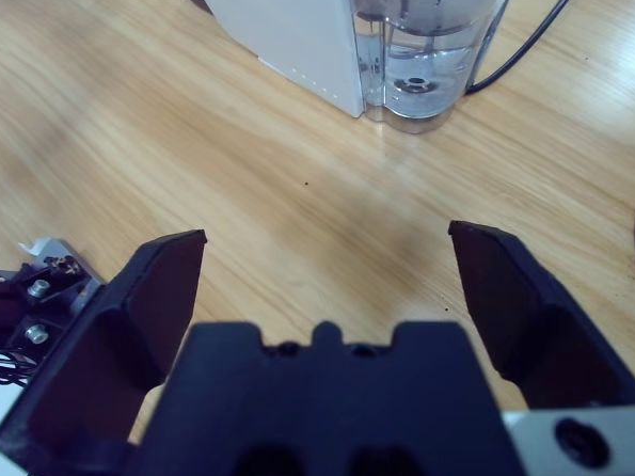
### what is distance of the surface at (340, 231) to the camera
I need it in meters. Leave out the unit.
0.277

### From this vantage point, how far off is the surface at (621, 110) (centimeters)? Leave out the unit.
24.5

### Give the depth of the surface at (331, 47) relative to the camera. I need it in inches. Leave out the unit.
8.6

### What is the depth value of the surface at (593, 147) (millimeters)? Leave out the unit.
245

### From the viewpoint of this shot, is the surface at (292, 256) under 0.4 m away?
Yes.

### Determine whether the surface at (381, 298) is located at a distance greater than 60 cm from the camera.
No.

